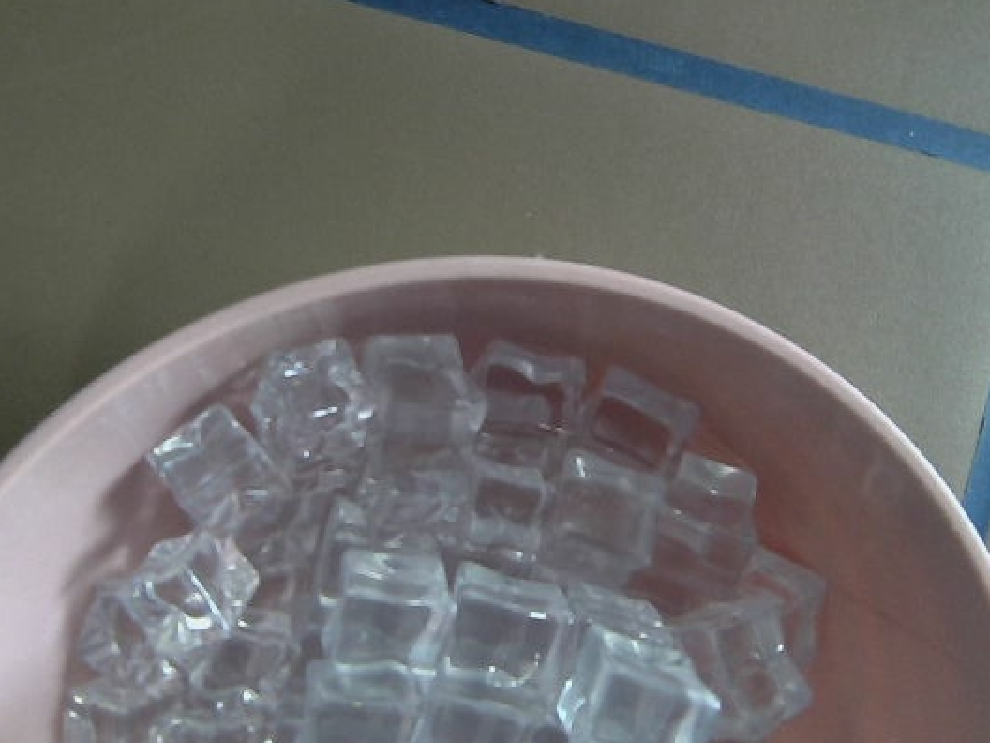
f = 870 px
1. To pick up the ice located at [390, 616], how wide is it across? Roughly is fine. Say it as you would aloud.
Twenty-three millimetres
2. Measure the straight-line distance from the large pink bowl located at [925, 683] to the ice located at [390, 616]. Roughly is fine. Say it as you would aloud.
One hundred nine millimetres
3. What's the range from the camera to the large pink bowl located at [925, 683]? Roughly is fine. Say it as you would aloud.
One hundred seventy-four millimetres
